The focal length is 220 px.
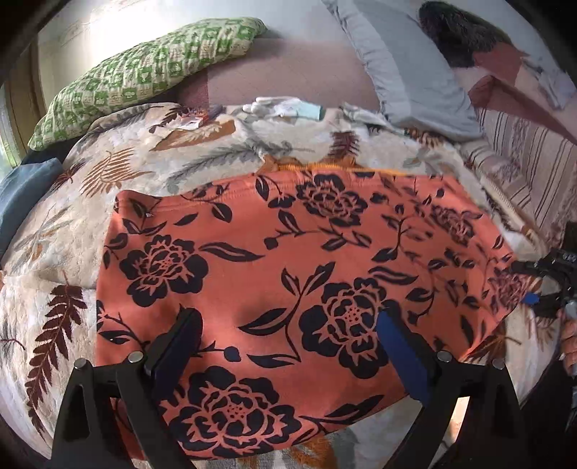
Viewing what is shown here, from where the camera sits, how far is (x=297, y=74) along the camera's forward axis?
428 mm

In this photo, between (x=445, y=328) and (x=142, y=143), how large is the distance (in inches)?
21.24

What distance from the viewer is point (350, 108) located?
17.39 inches

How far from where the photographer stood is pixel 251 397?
10.8cm

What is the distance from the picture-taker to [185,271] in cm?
15.2

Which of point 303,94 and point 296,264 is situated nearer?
point 296,264

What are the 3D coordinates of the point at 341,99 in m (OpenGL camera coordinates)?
(0.136, 0.375, -0.456)

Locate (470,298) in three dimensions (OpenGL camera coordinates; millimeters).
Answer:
(184, -50, -163)

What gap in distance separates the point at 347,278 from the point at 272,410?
10.7 centimetres

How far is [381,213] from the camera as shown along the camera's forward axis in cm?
22.7

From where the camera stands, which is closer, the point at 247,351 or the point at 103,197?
the point at 247,351

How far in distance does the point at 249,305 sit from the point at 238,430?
3.29 inches

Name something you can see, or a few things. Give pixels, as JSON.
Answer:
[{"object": "blue folded cloth", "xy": [21, 191]}, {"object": "grey pillow", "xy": [408, 68]}, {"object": "fleece blanket", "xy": [71, 223]}, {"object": "green patterned pillow", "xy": [144, 72]}]

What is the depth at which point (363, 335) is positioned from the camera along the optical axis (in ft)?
0.441

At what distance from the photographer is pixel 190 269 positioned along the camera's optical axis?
6.07 inches

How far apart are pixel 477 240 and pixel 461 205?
6.2 cm

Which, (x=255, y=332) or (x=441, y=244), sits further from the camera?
(x=441, y=244)

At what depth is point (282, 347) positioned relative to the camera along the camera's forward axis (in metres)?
0.129
